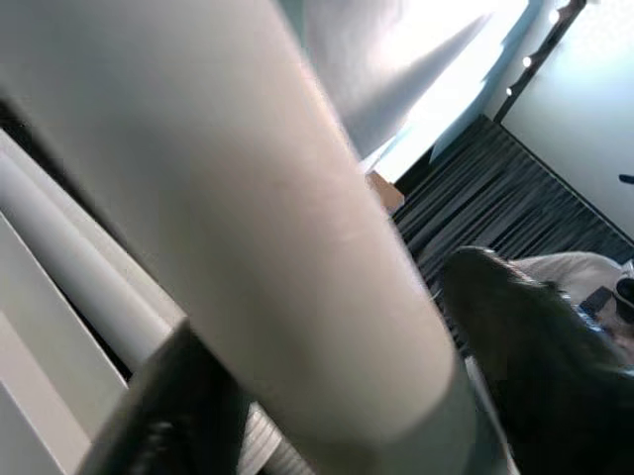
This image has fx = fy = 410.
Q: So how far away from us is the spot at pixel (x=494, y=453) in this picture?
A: 67 mm
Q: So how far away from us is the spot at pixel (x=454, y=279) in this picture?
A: 88 mm
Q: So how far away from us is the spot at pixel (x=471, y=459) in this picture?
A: 64 mm
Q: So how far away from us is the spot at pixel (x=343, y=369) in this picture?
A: 56 mm
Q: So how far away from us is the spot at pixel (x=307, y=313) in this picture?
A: 53 mm
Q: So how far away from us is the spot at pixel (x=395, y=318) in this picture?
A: 58 mm
